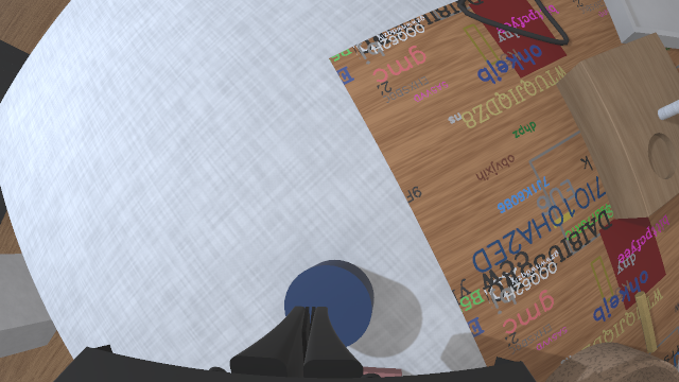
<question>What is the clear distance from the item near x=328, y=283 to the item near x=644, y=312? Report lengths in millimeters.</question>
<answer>Approx. 171 mm.</answer>
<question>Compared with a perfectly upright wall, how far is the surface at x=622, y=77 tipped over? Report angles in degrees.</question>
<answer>Approx. 90°.</answer>
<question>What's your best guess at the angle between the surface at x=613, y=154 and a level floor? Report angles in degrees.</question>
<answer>Approx. 90°.</answer>
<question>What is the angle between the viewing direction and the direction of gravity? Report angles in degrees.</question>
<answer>Approx. 10°.</answer>
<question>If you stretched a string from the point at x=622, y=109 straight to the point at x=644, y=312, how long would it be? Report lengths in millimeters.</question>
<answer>Approx. 128 mm.</answer>
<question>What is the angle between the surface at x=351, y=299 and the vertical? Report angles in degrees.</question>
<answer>Approx. 90°.</answer>
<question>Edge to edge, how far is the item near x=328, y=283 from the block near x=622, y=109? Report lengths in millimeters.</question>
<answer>Approx. 154 mm.</answer>
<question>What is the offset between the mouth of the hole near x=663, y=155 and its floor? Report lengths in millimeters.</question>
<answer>Approx. 6 mm.</answer>
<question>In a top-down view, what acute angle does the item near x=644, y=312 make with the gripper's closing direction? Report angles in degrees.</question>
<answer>Approx. 64°.</answer>
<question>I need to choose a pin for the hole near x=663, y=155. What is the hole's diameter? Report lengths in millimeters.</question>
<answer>Approx. 27 mm.</answer>
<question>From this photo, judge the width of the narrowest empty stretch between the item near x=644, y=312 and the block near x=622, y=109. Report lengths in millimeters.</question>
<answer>Approx. 53 mm.</answer>
